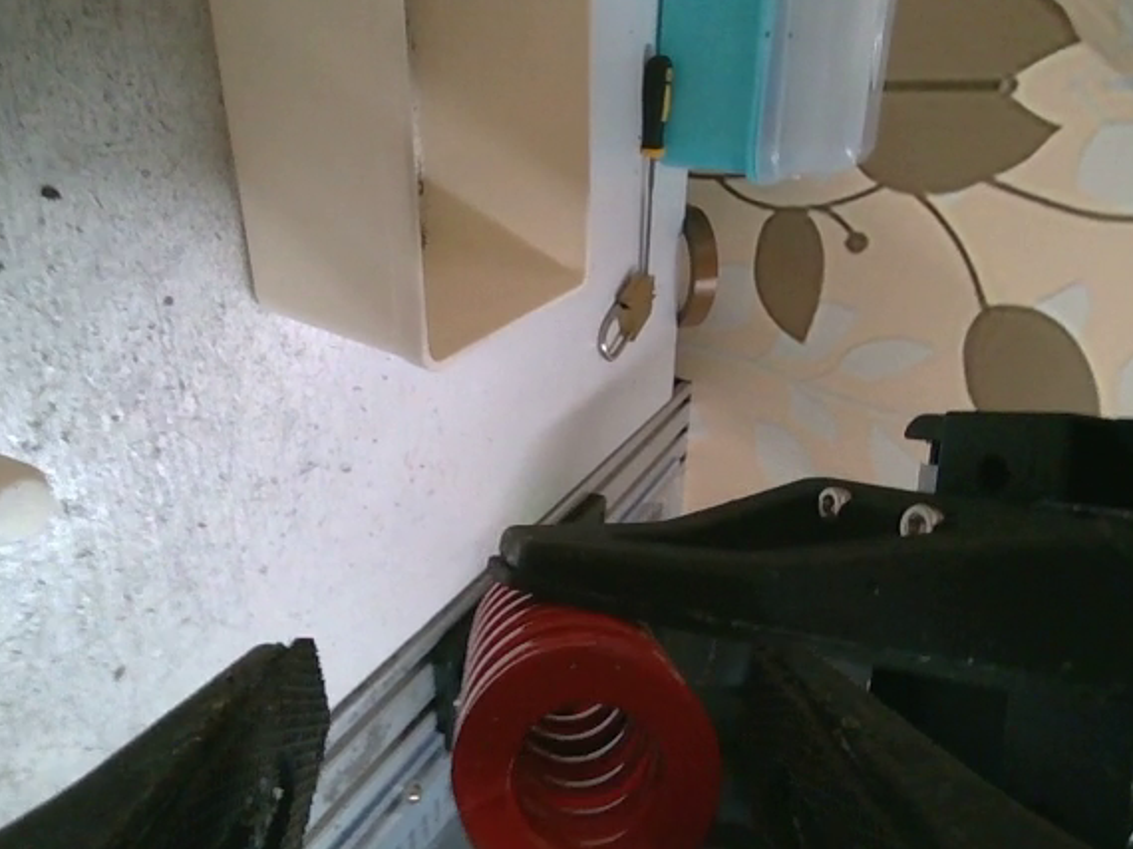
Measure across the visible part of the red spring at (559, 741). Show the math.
Real size ≈ 3.0 cm
Edge pixels: (458, 727), (720, 765)
Size in the image = √((720 − 458)² + (765 − 727)²) = 265 px
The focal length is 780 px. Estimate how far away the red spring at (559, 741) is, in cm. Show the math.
Depth = focal length × real size / size in the image = 780 × 3.0 / 265 = 8.8 cm
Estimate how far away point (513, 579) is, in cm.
11.1
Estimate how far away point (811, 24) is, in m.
0.459
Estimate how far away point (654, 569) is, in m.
0.105
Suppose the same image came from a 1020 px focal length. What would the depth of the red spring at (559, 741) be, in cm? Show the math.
Depth = focal length × real size / size in the image = 1020 × 3.0 / 265 = 11.5 cm
